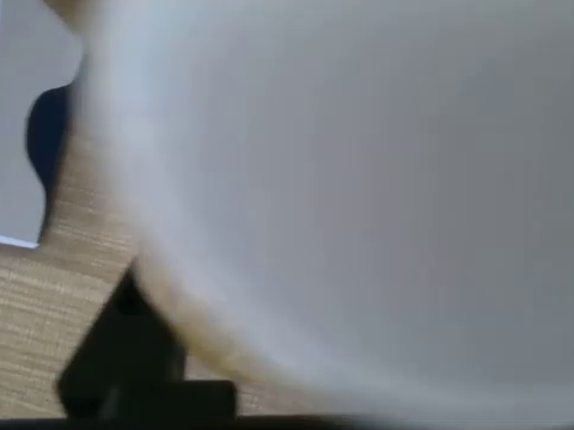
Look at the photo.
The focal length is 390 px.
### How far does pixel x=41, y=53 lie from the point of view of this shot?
15.8 cm

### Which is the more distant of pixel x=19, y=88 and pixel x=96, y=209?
pixel x=96, y=209

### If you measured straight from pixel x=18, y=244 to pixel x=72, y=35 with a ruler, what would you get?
9.9 cm

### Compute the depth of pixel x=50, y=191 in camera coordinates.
17.9 cm

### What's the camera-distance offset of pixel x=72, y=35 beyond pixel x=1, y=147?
2.7 cm

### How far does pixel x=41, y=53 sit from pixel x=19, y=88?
2.0 cm

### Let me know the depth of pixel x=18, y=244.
17.1 cm

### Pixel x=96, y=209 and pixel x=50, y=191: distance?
2.4 cm

